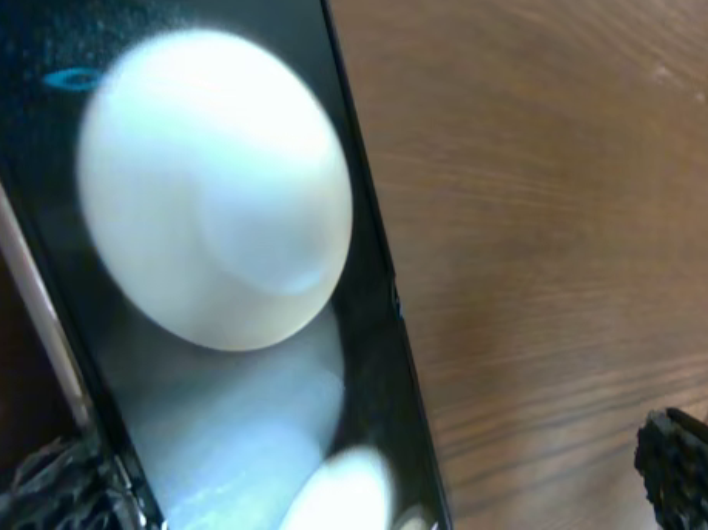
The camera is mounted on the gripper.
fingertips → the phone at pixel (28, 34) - 0.090 m
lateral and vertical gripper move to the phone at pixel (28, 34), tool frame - left: 0.056 m; up: 0.069 m
